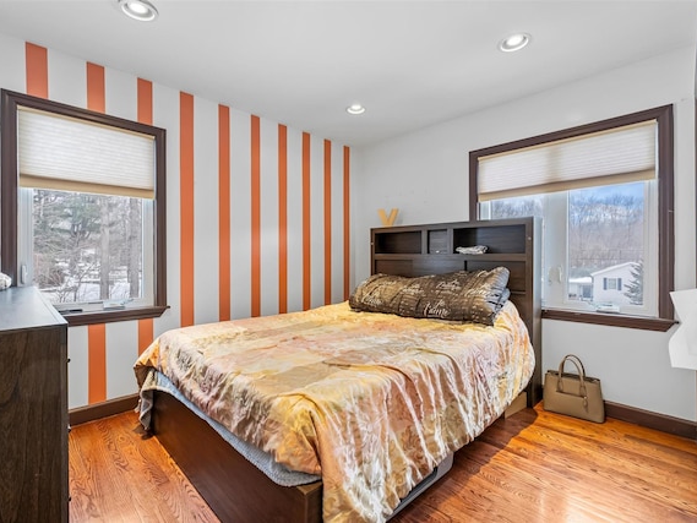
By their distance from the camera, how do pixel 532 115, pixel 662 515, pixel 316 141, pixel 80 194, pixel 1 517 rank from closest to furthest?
pixel 1 517 < pixel 662 515 < pixel 80 194 < pixel 532 115 < pixel 316 141

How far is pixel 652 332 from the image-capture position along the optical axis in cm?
249

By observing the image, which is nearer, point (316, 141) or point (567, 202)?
point (567, 202)

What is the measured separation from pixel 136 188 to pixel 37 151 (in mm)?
603

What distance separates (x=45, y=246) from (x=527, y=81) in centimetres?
364

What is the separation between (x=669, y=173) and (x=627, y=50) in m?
0.84

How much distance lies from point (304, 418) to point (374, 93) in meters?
2.59

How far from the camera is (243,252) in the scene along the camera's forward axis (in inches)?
129

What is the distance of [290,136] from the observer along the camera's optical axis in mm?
3656

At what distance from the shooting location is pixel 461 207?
344 cm

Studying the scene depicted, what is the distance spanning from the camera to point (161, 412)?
2149 mm

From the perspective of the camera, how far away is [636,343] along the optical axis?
255 centimetres

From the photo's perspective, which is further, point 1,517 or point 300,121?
point 300,121

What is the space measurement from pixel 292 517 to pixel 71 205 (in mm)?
2503

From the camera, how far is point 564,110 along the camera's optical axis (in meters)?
2.83

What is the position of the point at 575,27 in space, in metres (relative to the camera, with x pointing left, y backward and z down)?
(-1.31, -2.13, -1.36)

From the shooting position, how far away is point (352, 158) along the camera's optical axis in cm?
434

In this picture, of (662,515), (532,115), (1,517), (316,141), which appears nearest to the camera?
(1,517)

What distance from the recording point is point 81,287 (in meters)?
2.51

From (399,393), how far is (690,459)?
187 centimetres

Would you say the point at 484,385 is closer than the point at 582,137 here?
Yes

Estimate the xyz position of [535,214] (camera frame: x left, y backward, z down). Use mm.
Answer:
(-1567, -3077, -390)

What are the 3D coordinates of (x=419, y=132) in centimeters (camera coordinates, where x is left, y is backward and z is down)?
(-73, -376, -134)
